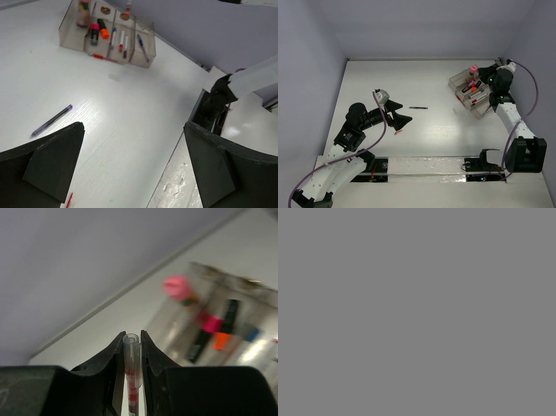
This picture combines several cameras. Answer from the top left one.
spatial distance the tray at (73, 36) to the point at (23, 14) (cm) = 20.8
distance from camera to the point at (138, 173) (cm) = 41.2
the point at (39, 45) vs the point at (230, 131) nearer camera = point at (39, 45)
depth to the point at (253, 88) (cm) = 43.6
